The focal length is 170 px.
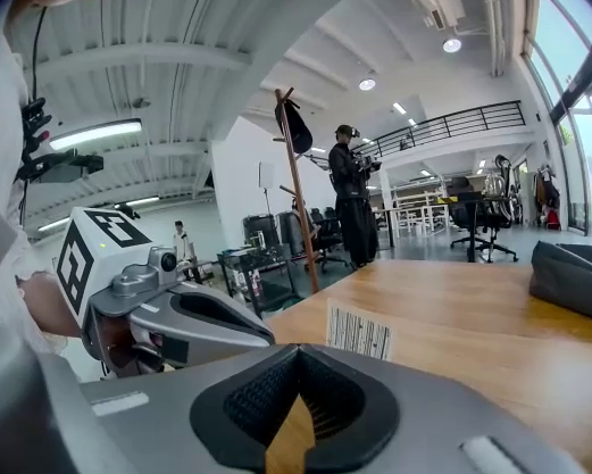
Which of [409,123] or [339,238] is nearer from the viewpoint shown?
[339,238]

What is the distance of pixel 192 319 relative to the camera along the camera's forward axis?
0.100 meters

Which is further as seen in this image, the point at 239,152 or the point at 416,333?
the point at 239,152

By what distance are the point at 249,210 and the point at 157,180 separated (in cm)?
275.5

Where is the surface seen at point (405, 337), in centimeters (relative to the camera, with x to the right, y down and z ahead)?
(20.8, 18.5, 25.9)

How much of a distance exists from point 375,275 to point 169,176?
4.727 metres

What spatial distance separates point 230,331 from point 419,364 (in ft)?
0.933

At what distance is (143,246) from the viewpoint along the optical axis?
0.125 metres

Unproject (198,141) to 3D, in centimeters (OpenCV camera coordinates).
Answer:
(-175.5, -176.2, 273.4)

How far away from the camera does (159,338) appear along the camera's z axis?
0.266ft

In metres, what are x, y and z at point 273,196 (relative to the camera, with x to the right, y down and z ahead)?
(-0.442, -0.801, 3.332)

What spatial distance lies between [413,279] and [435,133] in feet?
20.505

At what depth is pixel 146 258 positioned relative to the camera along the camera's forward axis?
12.1 cm

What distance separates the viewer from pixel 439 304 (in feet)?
1.065

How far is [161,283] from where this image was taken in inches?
4.86

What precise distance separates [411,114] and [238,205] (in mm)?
5927

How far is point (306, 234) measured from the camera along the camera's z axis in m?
0.818

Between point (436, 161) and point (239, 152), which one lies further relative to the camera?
point (436, 161)

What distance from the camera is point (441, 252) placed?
212.4 centimetres

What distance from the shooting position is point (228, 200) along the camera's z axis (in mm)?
2701

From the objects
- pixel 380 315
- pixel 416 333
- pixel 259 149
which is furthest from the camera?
pixel 259 149

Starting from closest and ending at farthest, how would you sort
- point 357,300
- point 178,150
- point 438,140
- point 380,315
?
point 380,315
point 357,300
point 178,150
point 438,140

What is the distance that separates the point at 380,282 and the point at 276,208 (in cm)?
299.2
